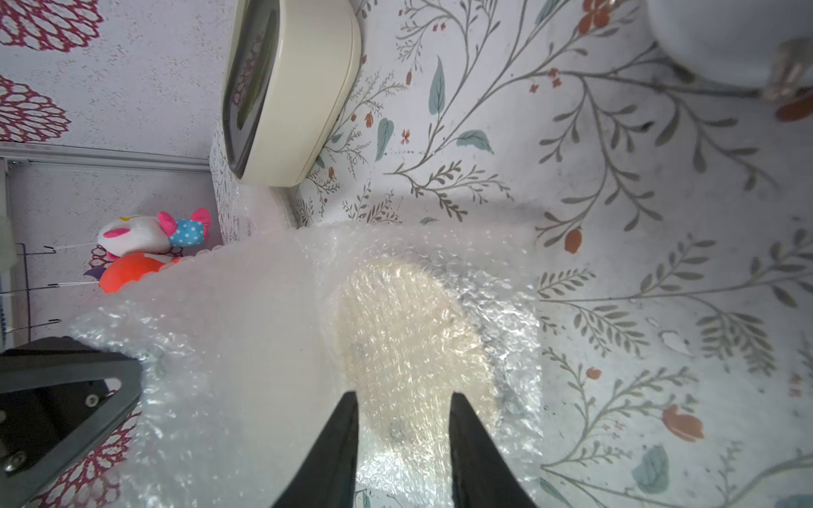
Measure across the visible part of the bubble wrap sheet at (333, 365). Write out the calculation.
Real size ≈ 21.5 cm
Endpoints: (144, 366), (539, 364)
Size in pixels = √((539 − 144)² + (366 − 364)²) = 395 px
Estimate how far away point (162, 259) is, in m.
0.646
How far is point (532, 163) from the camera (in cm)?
15.0
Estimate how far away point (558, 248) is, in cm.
14.5
